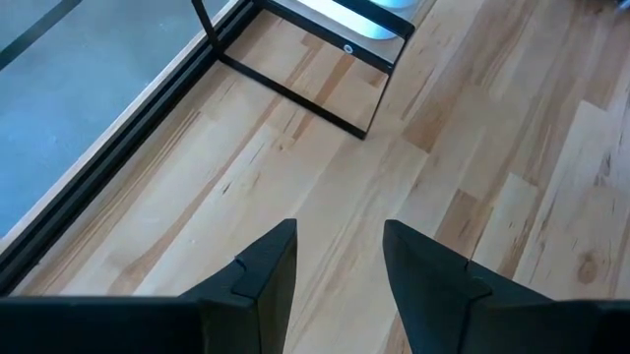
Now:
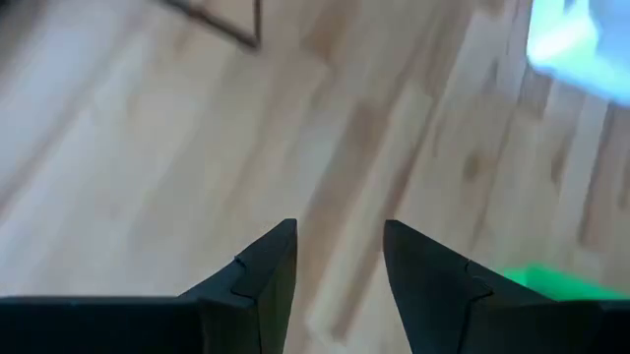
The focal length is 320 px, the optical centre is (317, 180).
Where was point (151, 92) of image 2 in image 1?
[272, 174]
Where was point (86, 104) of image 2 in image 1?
[220, 182]
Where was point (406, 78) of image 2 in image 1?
[508, 167]
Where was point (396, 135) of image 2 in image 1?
[499, 225]
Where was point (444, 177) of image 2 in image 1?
[555, 274]
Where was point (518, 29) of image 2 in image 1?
out of view
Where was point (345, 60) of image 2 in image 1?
[446, 149]
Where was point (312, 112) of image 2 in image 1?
[414, 198]
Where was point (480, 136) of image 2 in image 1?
[597, 231]
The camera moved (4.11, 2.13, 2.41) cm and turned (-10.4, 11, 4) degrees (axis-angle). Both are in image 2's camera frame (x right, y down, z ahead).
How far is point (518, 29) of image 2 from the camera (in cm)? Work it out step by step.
In image 1: out of view, so can't triangulate
Depth ≈ 41.4 cm
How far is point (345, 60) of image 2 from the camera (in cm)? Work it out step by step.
In image 1: (446, 149)
Lens distortion: small
With the camera's turn undone = (446, 149) rotated by (10.4, -11, -4) degrees = (378, 85)
Parallax in x = 378 − 345 = 33 px
Pixels from centre = 378 − 317 = 61 px
Depth = (focal length × move right − pixels from centre × move ahead) / parallax = (320 × 4.11 − 61 × 2.41) / 33 = (1315.2 − 147.01) / 33 = 1168.19 / 33 = 35.4 cm
